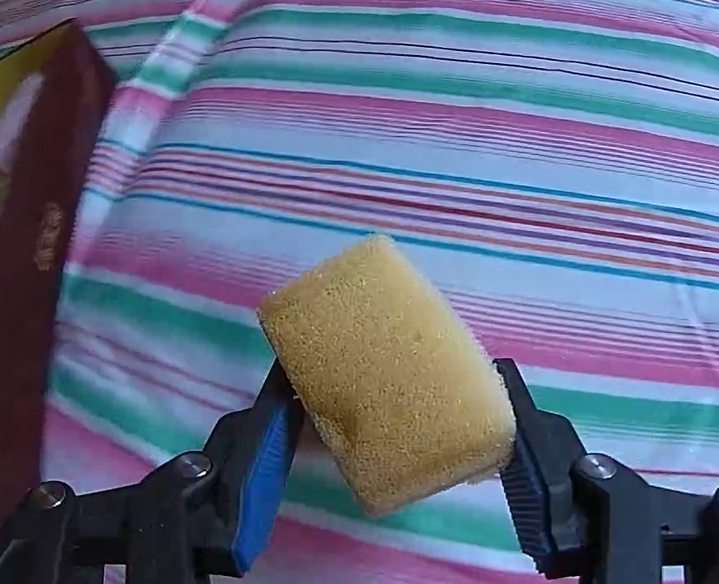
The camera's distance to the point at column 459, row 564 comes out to 5.6 inches.
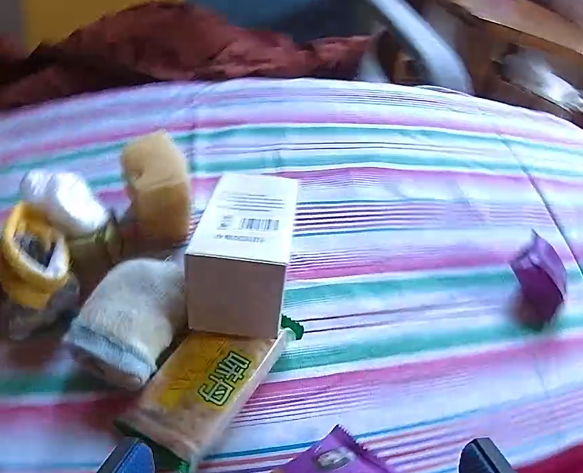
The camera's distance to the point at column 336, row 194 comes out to 13.4 inches.
